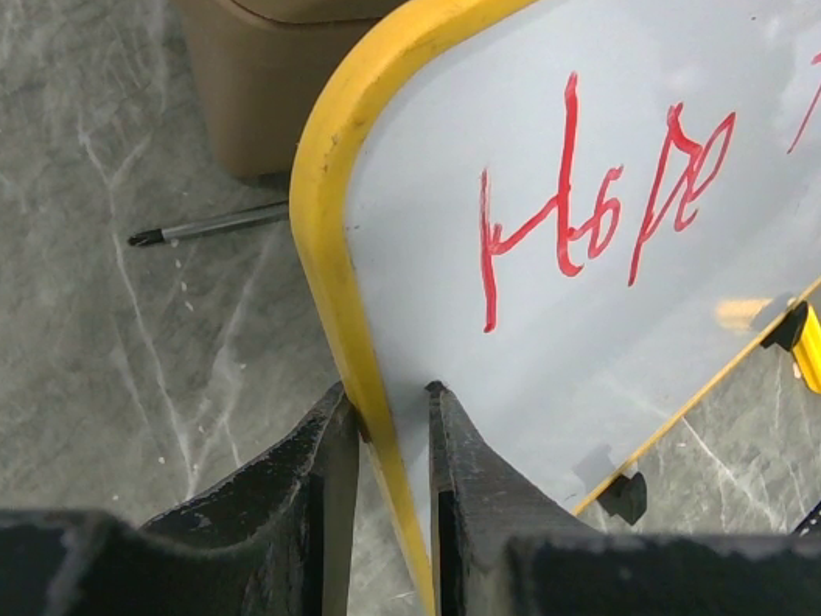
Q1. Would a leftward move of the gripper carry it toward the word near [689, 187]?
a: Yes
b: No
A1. b

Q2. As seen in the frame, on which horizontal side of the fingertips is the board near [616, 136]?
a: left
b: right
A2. b

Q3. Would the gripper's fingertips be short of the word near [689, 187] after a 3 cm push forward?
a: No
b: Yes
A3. b

